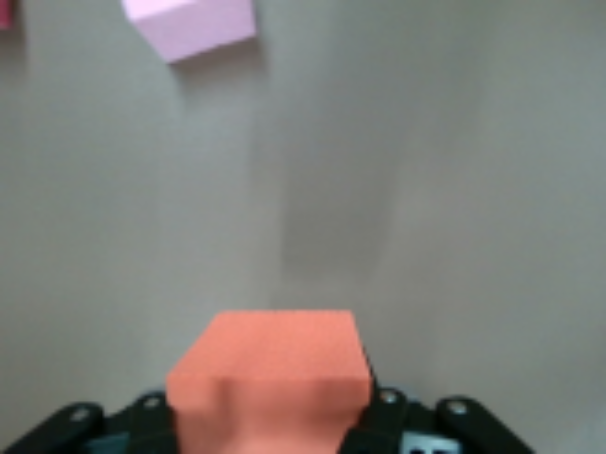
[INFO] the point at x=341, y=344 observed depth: 5.0 in
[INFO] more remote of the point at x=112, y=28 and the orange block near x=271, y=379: the point at x=112, y=28
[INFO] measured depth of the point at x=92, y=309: 9.8 in
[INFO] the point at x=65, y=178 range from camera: 9.3 in
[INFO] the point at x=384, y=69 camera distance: 9.4 in
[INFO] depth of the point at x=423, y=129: 9.7 in
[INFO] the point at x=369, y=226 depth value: 9.9 in
